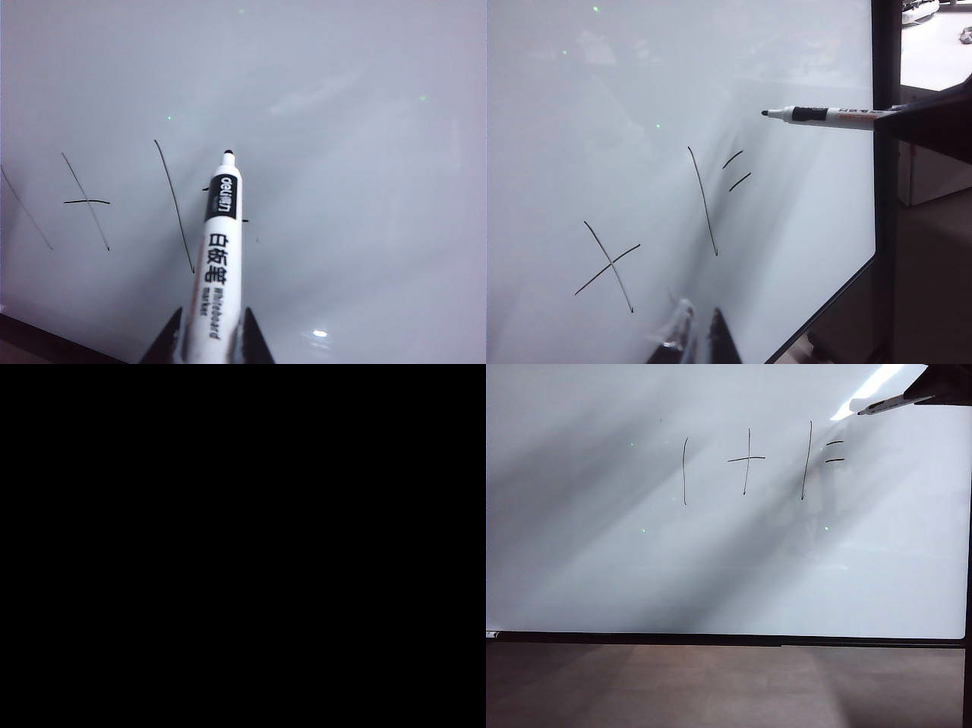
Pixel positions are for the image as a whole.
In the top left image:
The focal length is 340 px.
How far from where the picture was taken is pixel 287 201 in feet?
0.696

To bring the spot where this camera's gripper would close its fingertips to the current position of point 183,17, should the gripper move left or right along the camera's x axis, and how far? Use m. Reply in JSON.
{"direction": "left", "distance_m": 0.023}

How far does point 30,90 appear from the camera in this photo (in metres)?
0.250

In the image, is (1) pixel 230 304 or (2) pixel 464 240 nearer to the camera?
(1) pixel 230 304

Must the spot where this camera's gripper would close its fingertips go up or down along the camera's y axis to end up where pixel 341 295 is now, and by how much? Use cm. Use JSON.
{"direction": "down", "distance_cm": 4.2}

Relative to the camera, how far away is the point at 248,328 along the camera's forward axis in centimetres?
9.4

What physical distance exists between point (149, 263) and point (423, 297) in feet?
0.736

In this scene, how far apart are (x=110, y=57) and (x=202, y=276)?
6.21 inches

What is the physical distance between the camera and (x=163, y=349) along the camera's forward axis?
0.079 meters

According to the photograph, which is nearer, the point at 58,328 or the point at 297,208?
the point at 297,208

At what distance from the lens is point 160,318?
1.217ft

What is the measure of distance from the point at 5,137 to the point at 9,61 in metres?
0.084

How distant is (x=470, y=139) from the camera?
0.152m

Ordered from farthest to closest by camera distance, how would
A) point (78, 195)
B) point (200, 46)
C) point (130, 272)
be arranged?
point (130, 272)
point (78, 195)
point (200, 46)

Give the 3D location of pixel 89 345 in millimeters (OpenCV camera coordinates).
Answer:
(-238, 249, 523)

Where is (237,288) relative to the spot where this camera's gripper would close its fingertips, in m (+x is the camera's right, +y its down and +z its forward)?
(0.006, -0.004, 0.011)

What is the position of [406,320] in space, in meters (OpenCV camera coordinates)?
(0.104, 0.091, 0.227)

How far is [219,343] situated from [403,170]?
0.428 ft

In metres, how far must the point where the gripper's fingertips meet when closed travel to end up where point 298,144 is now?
0.114

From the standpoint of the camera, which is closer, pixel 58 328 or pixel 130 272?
pixel 130 272

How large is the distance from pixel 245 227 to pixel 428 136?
129mm

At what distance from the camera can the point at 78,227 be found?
1.092ft

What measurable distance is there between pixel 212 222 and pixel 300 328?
196 mm

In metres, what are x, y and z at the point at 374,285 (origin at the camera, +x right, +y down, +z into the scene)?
(0.081, 0.067, 0.221)

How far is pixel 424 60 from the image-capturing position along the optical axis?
143mm

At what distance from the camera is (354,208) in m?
0.196

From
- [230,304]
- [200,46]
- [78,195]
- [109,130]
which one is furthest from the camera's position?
[78,195]
